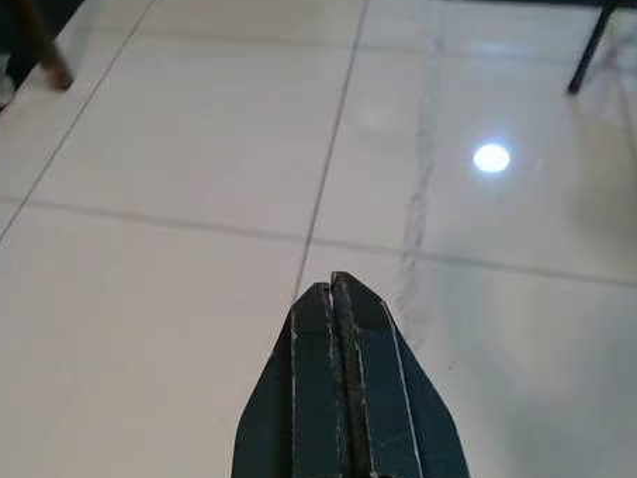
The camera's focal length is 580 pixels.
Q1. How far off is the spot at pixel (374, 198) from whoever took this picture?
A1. roughly 95.4 cm

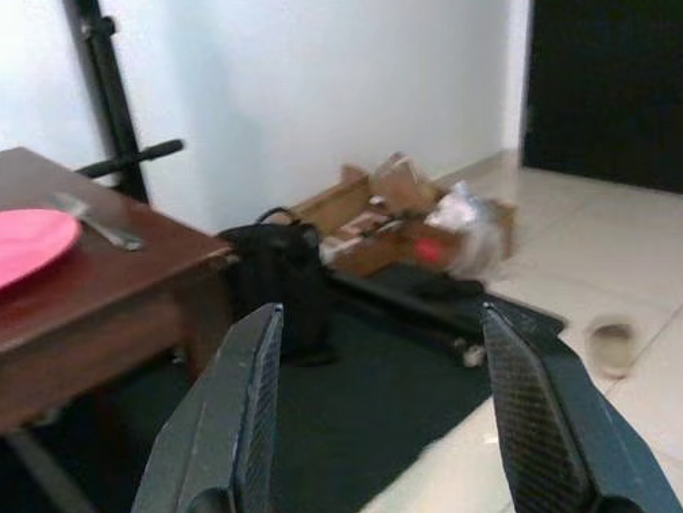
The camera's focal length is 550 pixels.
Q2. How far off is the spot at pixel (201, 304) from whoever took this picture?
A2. roughly 47.3 cm

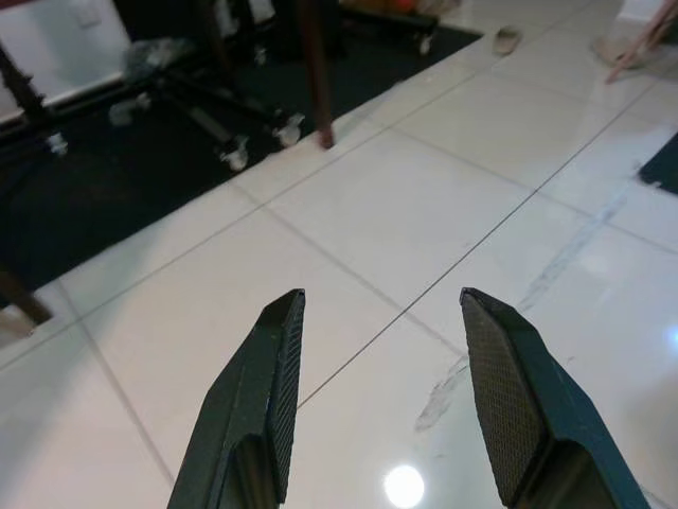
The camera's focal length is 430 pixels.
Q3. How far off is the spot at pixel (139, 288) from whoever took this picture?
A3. roughly 102.1 cm

